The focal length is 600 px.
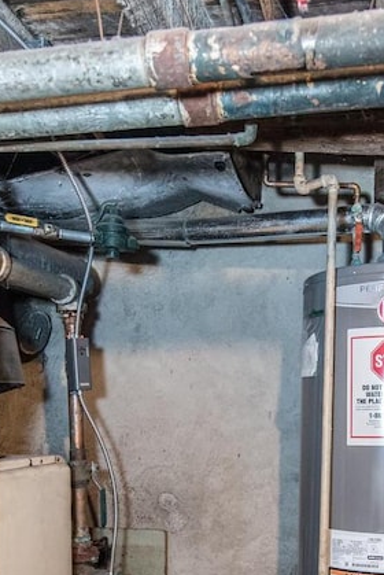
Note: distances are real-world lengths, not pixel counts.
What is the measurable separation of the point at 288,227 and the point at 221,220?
0.24m

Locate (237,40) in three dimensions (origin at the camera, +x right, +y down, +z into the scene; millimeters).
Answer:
(80, -366, 1030)

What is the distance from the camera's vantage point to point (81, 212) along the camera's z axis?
7.26ft

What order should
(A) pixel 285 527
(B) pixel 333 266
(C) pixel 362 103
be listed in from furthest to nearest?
(A) pixel 285 527
(B) pixel 333 266
(C) pixel 362 103

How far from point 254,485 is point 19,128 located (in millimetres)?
1399

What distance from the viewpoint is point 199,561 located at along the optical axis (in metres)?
2.15

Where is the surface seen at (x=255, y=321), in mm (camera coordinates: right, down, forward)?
(242, 136, 2253)

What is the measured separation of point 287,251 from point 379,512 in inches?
44.5

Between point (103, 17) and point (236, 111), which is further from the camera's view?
point (103, 17)

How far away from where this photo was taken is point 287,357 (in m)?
2.18

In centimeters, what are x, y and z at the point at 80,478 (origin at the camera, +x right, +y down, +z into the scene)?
(-39, 67, 208)

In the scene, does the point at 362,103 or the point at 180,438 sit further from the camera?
the point at 180,438

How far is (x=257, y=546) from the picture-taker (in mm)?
2078

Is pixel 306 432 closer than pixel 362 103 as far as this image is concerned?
No

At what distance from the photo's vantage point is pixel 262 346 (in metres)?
2.22

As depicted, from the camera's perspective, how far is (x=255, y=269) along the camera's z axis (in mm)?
2292

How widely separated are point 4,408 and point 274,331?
113 centimetres

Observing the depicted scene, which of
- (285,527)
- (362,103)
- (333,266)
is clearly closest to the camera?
(362,103)

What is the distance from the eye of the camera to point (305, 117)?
170 centimetres

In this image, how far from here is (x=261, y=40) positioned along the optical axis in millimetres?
1020

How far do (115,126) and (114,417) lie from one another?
1331 mm

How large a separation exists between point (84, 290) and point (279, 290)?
2.31ft

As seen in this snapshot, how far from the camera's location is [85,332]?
8.07ft
